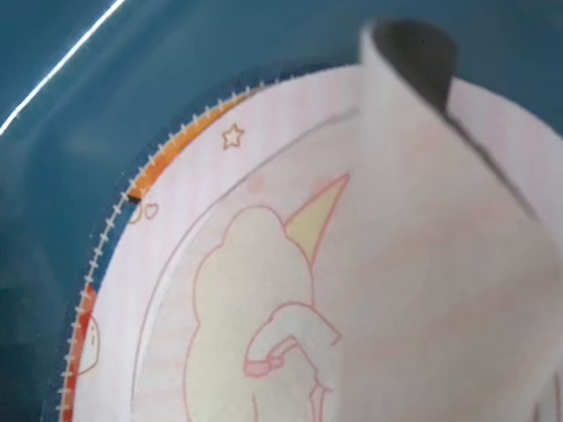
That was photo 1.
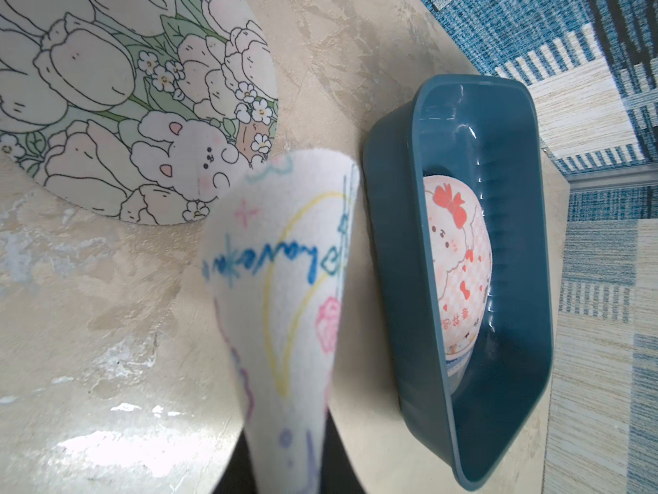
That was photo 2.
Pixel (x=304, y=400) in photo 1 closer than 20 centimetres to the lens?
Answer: Yep.
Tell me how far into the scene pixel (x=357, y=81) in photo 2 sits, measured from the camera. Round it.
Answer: 26 centimetres.
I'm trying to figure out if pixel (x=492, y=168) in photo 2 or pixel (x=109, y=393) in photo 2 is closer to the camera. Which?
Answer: Pixel (x=109, y=393) in photo 2.
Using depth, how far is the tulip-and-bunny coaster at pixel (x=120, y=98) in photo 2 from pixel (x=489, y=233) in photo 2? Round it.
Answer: 44 centimetres.
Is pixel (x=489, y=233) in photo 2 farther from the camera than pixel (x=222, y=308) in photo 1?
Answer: Yep.
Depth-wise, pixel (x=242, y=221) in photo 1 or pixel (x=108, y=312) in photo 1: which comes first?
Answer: Pixel (x=242, y=221) in photo 1.
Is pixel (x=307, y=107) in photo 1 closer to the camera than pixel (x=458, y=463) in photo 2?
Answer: Yep.
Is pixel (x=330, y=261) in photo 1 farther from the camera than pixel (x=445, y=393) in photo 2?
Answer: Nope.
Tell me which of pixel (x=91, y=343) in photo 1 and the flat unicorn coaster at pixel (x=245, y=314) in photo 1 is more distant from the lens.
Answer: Pixel (x=91, y=343) in photo 1.
